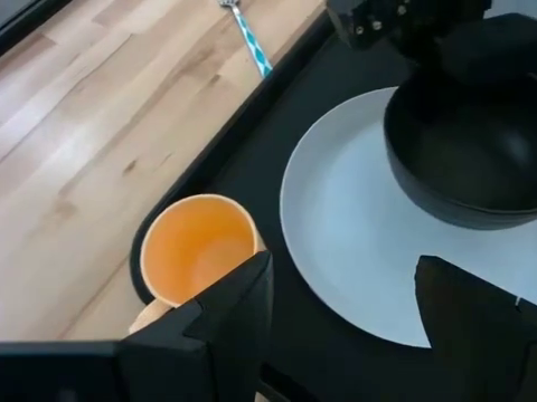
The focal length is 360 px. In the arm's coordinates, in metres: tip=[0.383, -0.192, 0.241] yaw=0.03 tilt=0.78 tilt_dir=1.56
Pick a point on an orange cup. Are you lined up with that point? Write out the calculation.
Orange cup: pixel (198, 248)
Spot straight below the gripper: (314, 337)
Error right in the image ≈ -0.109 m
Error up in the image ≈ 0.077 m
Image right, in the arm's axes = (cos(yaw), sin(yaw)) = (cos(0.03), sin(0.03)) = (1.000, 0.030)
Image up, in the arm's axes = (-sin(yaw), cos(yaw)) = (-0.030, 1.000)
Move = error right × image right + error up × image up = -0.109 × (1.000, 0.030) + 0.077 × (-0.030, 1.000) = (-0.111, 0.074) m
Target = tip + move = (0.383, -0.192) + (-0.111, 0.074) = (0.272, -0.118) m
Distance to move = √((-0.111)² + 0.074²) = 0.133 m
Lined up (within 0.02 m)? 0.133 ≥ 0.02, so no
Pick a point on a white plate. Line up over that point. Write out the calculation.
White plate: pixel (354, 246)
Spot straight below the gripper: (314, 337)
Error right in the image ≈ 0.041 m
Error up in the image ≈ 0.085 m
Image right, in the arm's axes = (cos(yaw), sin(yaw)) = (cos(0.03), sin(0.03)) = (1.000, 0.030)
Image up, in the arm's axes = (-sin(yaw), cos(yaw)) = (-0.030, 1.000)
Move = error right × image right + error up × image up = 0.041 × (1.000, 0.030) + 0.085 × (-0.030, 1.000) = (0.038, 0.086) m
Target = tip + move = (0.383, -0.192) + (0.038, 0.086) = (0.421, -0.106) m
Distance to move = √(0.038² + 0.086²) = 0.094 m
Already lined up (within 0.02 m)? 0.094 ≥ 0.02, so no
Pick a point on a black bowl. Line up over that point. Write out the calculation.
Black bowl: pixel (493, 146)
Spot straight below the gripper: (314, 337)
Error right in the image ≈ 0.157 m
Error up in the image ≈ 0.149 m
Image right, in the arm's axes = (cos(yaw), sin(yaw)) = (cos(0.03), sin(0.03)) = (1.000, 0.030)
Image up, in the arm's axes = (-sin(yaw), cos(yaw)) = (-0.030, 1.000)
Move = error right × image right + error up × image up = 0.157 × (1.000, 0.030) + 0.149 × (-0.030, 1.000) = (0.153, 0.154) m
Target = tip + move = (0.383, -0.192) + (0.153, 0.154) = (0.536, -0.038) m
Distance to move = √(0.153² + 0.154²) = 0.217 m
Already lined up (within 0.02 m)? 0.217 ≥ 0.02, so no
